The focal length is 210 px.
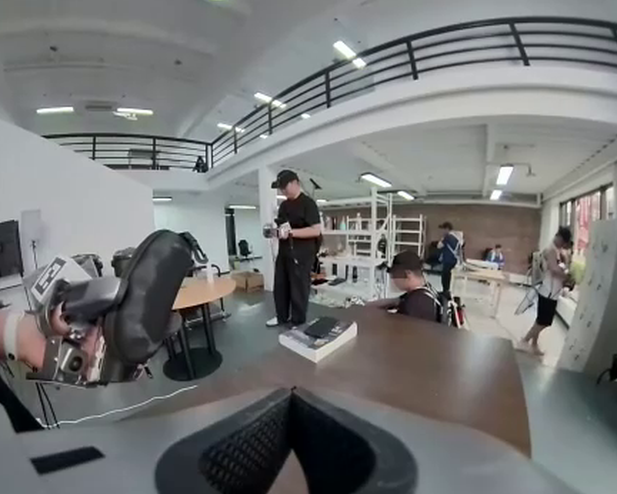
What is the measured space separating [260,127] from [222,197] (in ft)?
10.733

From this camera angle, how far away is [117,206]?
262.3 centimetres

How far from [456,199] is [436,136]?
4.041 metres

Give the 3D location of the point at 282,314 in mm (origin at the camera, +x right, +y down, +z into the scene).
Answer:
(-336, 867, 2641)

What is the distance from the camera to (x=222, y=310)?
2546 millimetres

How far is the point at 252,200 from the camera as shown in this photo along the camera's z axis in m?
7.411

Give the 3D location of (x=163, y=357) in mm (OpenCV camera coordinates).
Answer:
(-1481, 1084, 1716)

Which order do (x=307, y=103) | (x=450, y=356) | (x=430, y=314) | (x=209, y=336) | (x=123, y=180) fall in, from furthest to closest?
(x=307, y=103)
(x=123, y=180)
(x=209, y=336)
(x=430, y=314)
(x=450, y=356)

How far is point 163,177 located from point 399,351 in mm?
6190

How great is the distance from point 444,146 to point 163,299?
14.330ft

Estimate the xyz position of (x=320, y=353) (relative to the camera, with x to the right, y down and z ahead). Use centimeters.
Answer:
(4.4, 34.7, 64.7)

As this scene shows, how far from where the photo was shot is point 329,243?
4035 millimetres

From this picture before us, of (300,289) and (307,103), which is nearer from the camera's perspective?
(300,289)

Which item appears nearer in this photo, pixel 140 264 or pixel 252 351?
pixel 140 264

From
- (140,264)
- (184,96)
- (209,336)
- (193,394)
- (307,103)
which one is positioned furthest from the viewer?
(184,96)

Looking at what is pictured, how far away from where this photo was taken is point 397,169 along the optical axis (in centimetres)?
482.2

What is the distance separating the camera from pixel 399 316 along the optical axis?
1004 mm

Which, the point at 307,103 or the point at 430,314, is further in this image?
the point at 307,103

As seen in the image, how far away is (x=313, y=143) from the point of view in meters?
3.115

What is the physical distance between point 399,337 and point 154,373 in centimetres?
204.4

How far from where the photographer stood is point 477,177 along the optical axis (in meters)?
4.558

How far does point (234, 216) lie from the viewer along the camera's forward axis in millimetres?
8032

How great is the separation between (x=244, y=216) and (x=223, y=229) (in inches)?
46.50
